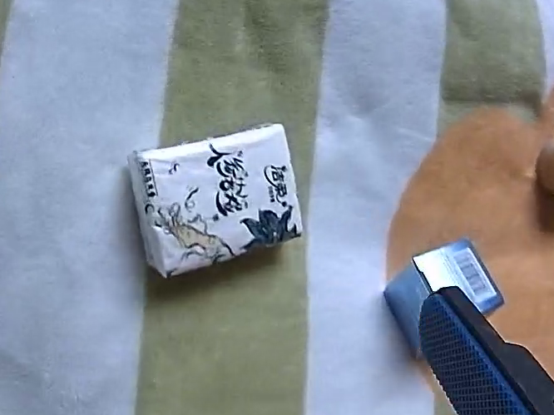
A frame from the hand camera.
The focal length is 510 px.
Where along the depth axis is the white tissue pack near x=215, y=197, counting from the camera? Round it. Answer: About 0.20 m from the camera.
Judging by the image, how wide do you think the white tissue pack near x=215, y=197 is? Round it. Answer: About 0.07 m, judging by the image.
